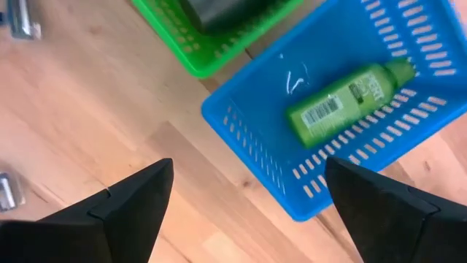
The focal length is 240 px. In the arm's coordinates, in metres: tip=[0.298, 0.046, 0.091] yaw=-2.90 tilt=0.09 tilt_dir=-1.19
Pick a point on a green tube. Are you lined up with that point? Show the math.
Green tube: pixel (350, 102)
Spot straight below the gripper: (247, 127)
Offset right in the picture ≈ 0.075 m
Offset up in the picture ≈ 0.021 m
Picture right, in the arm's axes = (cos(yaw), sin(yaw)) = (cos(-2.90), sin(-2.90)) = (-0.971, -0.239)
Picture up, in the arm's axes = (-sin(yaw), cos(yaw)) = (0.239, -0.971)
Move = offset right × picture right + offset up × picture up = 0.075 × (-0.971, -0.239) + 0.021 × (0.239, -0.971) = (-0.068, -0.038) m
Target = tip + move = (0.298, 0.046) + (-0.068, -0.038) = (0.230, 0.008) m
Length of the move = √((-0.068)² + (-0.038)²) = 0.078 m
Lined up (within 0.02 m)? 0.078 ≥ 0.02, so no
